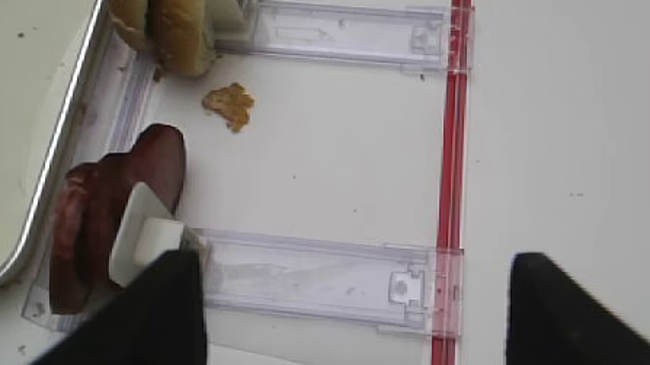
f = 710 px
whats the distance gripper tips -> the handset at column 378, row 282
I'd need a view that shows the handset, and this one doesn't.
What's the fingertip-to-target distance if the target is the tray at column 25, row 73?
12.1 inches.
